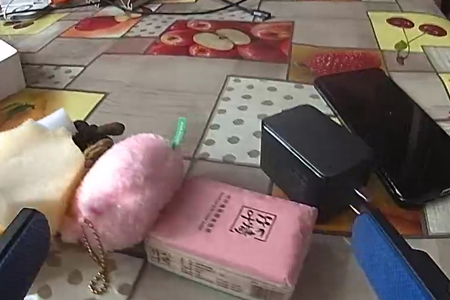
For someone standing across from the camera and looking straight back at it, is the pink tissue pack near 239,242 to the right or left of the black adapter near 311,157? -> Right.
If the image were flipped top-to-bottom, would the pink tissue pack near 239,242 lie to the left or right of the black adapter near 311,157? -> Left.
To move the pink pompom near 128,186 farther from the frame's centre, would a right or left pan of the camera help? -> Right.
